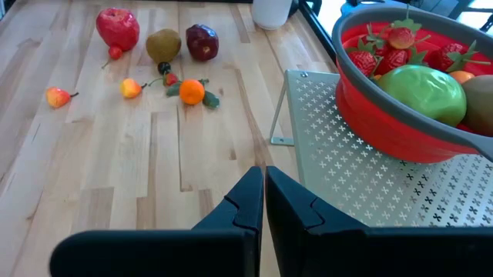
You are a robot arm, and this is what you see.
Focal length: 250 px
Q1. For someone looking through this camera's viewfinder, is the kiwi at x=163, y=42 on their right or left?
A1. Left.

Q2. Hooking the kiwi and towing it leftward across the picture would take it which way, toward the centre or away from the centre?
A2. Away from the centre.

